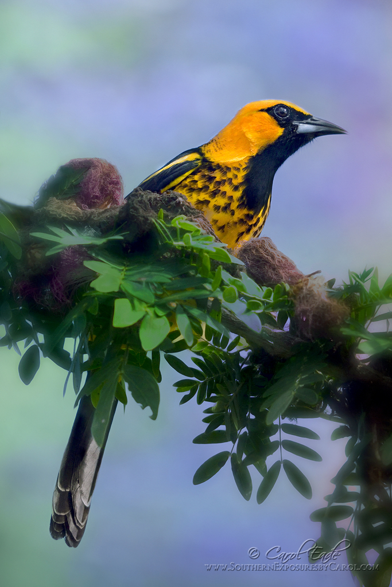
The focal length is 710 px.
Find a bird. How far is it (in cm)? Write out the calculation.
Location: (229, 216)
Opposite edges: (50, 529), (275, 103)
Span in the image = √((275 - 50)² + (529 - 103)²) = 482 px
Real span ≈ 22.5 cm
Distance from the camera = focal length × real span / span in the image = 710 × 22.5 / 482 = 33.1 cm
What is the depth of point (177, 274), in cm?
24.2
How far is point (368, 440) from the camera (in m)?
0.246
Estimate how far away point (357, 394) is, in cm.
25.1
